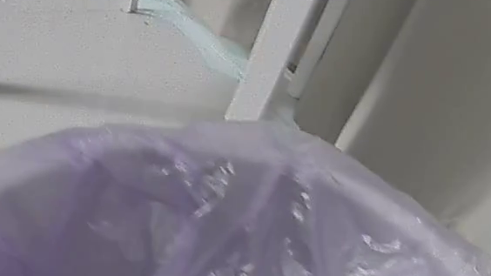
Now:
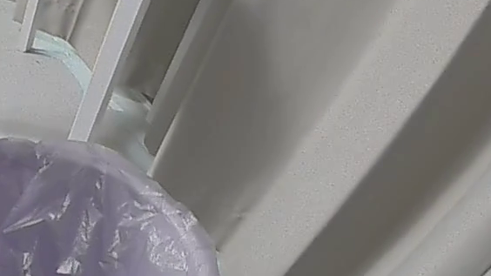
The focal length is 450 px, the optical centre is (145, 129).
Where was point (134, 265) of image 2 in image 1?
out of view
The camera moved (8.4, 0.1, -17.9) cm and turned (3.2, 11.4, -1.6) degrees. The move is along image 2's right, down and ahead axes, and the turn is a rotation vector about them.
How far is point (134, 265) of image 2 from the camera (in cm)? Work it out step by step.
Same point in image 1: out of view, so can't triangulate
Estimated depth: about 34.5 cm
